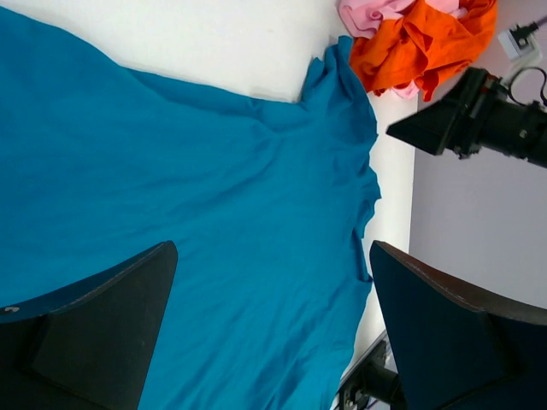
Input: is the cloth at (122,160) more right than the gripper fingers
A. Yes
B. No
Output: B
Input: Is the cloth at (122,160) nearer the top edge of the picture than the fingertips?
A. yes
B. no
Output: A
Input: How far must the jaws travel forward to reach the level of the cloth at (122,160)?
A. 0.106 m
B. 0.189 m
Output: A
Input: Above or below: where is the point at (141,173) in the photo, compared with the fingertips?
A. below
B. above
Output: B
